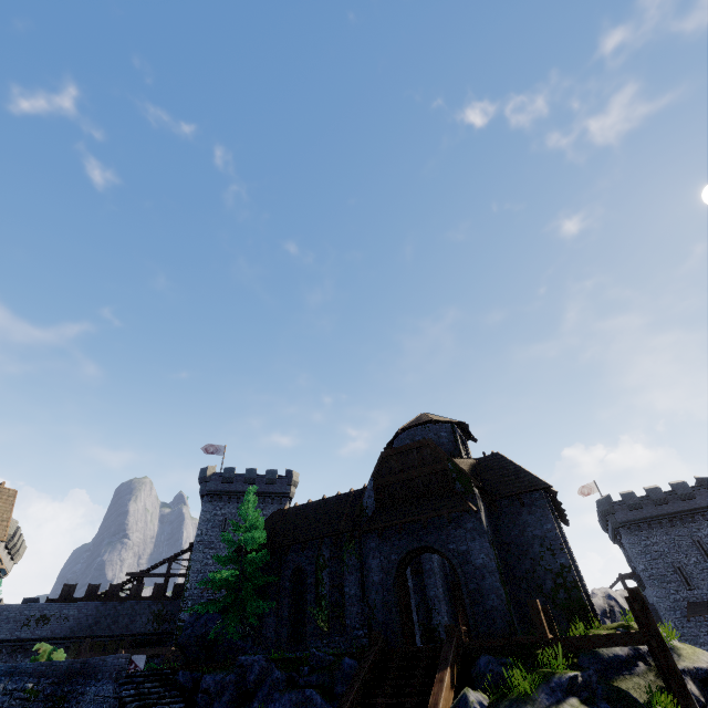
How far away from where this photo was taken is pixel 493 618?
14.2 meters

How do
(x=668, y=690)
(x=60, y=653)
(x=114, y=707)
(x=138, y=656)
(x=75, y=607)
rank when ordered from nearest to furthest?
(x=668, y=690)
(x=114, y=707)
(x=60, y=653)
(x=138, y=656)
(x=75, y=607)

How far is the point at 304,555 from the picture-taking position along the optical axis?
2312 cm

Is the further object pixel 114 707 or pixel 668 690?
pixel 114 707

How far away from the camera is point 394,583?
16656 millimetres

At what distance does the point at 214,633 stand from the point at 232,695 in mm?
6672

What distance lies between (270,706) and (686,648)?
49.8 ft

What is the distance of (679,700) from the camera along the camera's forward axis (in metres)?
9.34

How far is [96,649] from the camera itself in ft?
107

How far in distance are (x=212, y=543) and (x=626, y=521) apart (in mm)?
46503

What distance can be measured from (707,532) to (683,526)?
6.14 feet

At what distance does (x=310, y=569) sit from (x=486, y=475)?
12499 millimetres

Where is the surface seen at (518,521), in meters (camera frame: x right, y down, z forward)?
(8.46, 8.63, 18.23)

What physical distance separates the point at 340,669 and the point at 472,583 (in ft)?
20.9

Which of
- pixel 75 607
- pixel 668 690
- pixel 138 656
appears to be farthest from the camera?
pixel 75 607

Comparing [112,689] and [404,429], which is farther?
[404,429]

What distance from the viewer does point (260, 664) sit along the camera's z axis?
1388 centimetres

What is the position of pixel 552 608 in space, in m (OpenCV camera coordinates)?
(8.85, 11.36, 15.77)

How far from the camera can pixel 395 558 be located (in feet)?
57.1

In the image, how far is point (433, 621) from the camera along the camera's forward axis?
2208cm

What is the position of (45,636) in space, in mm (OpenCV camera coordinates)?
(-27537, 25263, 31641)

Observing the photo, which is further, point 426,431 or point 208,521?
point 208,521

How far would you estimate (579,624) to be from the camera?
14648 millimetres
